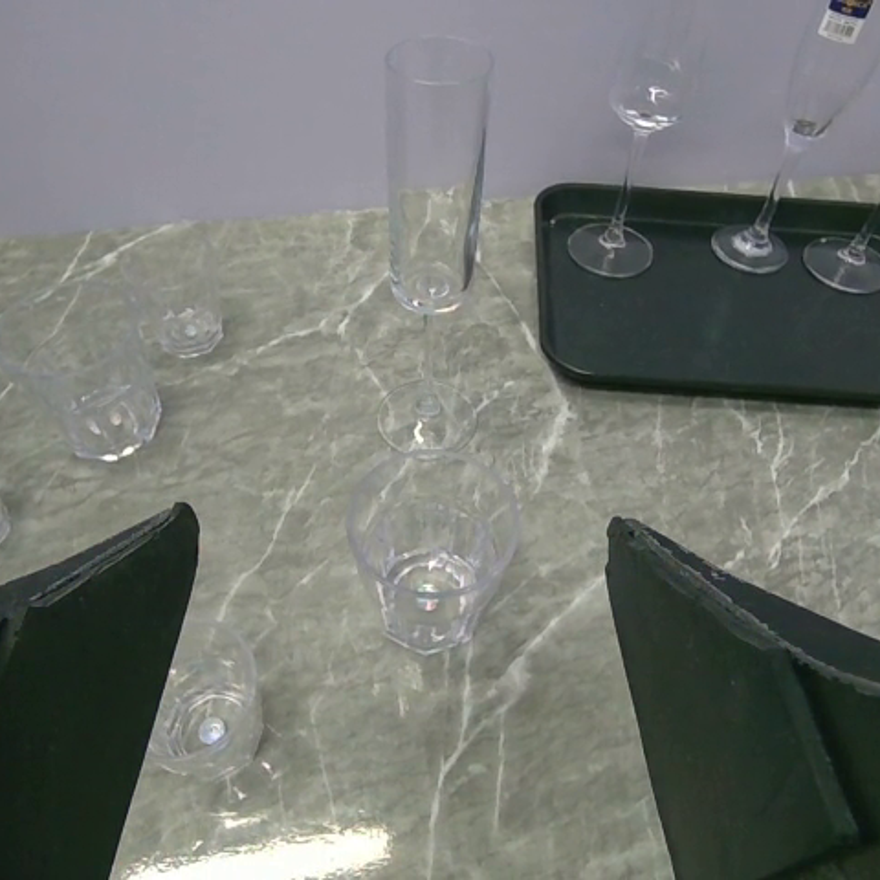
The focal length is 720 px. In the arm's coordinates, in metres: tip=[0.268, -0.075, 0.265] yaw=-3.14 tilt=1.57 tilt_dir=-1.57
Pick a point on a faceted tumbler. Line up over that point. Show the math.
Faceted tumbler: pixel (431, 550)
Where the gripper would land: (396, 817)
Gap right in the image ≈ 0.015 m
Gap up in the image ≈ 0.146 m
Image right, in the arm's axes = (cos(yaw), sin(yaw)) = (cos(-3.14), sin(-3.14)) = (-1.000, -0.002)
Image up, in the arm's axes = (-sin(yaw), cos(yaw)) = (0.002, -1.000)
Move = gap right · image right + gap up · image up = 0.015 · (-1.000, -0.002) + 0.146 · (0.002, -1.000) = (-0.015, -0.146) m
New position = tip + move = (0.268, -0.075) + (-0.015, -0.146) = (0.253, -0.221) m
Length of the move = √((-0.015)² + (-0.146)²) = 0.147 m
Lined up already (within 0.02 m)? 0.147 ≥ 0.02, so no
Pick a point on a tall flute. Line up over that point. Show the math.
Tall flute: pixel (435, 175)
Where the gripper would land: (396, 817)
Gap right in the image ≈ 0.008 m
Gap up in the image ≈ 0.233 m
Image right, in the arm's axes = (cos(yaw), sin(yaw)) = (cos(-3.14), sin(-3.14)) = (-1.000, -0.002)
Image up, in the arm's axes = (-sin(yaw), cos(yaw)) = (0.002, -1.000)
Move = gap right · image right + gap up · image up = 0.008 · (-1.000, -0.002) + 0.233 · (0.002, -1.000) = (-0.008, -0.233) m
New position = tip + move = (0.268, -0.075) + (-0.008, -0.233) = (0.260, -0.308) m
Length of the move = √((-0.008)² + (-0.233)²) = 0.233 m
Lined up already (within 0.02 m)? 0.233 ≥ 0.02, so no
